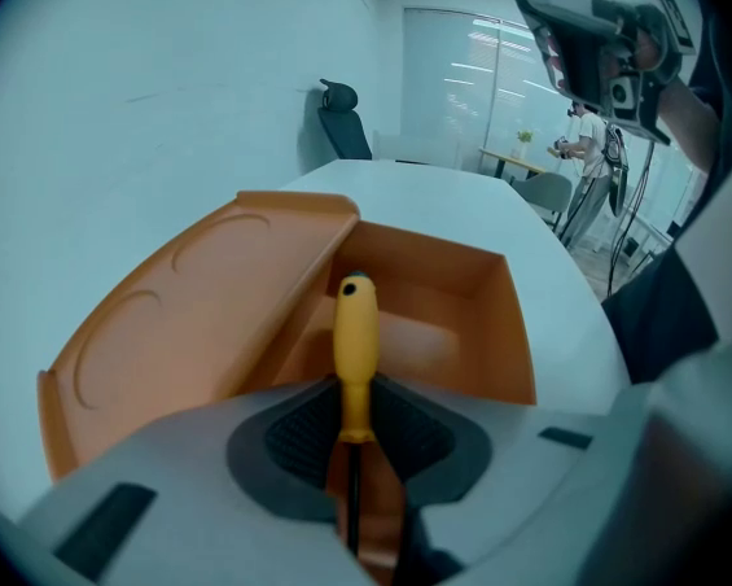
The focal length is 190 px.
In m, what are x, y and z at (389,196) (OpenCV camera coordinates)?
(0.047, -0.190, 0.357)

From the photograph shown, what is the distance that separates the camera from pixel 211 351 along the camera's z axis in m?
0.072

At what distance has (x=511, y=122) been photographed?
1491 mm

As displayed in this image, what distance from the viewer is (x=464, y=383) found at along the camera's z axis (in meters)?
0.125

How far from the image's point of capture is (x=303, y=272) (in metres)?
0.105

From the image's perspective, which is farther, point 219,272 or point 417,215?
point 417,215

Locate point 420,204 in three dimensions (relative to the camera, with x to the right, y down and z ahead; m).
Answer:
(0.103, -0.164, 0.336)

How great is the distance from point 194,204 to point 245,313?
1.923ft

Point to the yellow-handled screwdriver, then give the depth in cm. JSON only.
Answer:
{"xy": [356, 337], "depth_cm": 10.6}

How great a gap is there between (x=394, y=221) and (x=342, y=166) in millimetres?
417

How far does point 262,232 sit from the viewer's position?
0.434 ft

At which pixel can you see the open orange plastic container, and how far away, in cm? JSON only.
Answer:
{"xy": [463, 287], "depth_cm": 16.5}

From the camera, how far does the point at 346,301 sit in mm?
108

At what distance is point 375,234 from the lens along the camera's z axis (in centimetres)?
15.5

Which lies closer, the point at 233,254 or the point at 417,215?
the point at 233,254

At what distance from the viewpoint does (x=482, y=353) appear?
13.1cm

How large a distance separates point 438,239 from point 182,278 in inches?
7.28

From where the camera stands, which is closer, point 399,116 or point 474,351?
point 474,351

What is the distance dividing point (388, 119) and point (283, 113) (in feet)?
6.497
